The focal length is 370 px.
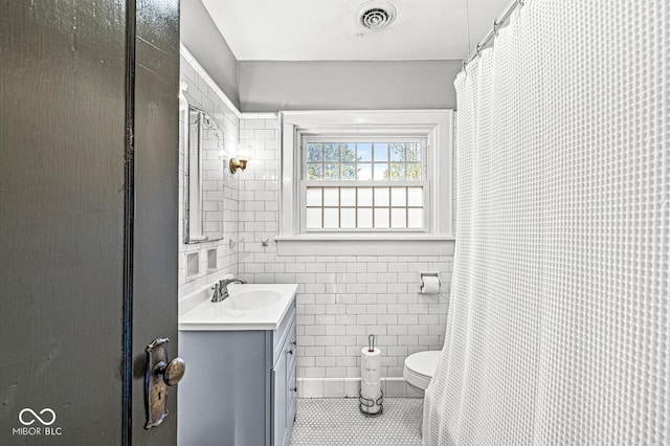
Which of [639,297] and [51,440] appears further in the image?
[639,297]

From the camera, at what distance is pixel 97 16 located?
18.4 inches

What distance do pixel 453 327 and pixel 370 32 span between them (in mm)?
1905

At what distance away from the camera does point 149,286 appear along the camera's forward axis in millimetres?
576

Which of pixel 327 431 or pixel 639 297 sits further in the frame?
pixel 327 431

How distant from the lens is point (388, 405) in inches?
105

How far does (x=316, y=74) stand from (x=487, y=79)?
1.64 metres

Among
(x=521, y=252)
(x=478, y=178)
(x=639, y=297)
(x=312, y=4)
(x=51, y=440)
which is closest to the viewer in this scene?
(x=51, y=440)

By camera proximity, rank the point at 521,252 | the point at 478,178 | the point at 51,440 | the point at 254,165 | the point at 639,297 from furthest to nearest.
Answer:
the point at 254,165
the point at 478,178
the point at 521,252
the point at 639,297
the point at 51,440

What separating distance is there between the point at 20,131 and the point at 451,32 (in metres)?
2.65

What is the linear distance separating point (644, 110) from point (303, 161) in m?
2.41

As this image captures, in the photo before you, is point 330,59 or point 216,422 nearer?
point 216,422

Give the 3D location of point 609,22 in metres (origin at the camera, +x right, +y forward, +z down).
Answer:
(0.60, 0.82, -0.44)

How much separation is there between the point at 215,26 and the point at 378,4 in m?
1.01

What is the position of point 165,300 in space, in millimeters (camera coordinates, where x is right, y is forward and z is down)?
(-287, 633, 132)

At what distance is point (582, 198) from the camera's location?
2.95ft

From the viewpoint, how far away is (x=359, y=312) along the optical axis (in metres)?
2.81

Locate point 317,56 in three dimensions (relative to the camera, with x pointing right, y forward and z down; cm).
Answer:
(-13, 276, -123)

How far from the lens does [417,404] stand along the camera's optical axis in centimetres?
268

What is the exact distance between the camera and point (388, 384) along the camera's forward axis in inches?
110

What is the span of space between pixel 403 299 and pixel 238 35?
7.17 ft

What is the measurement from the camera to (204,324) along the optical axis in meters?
1.60

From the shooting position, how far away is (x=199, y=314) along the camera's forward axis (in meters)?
1.77
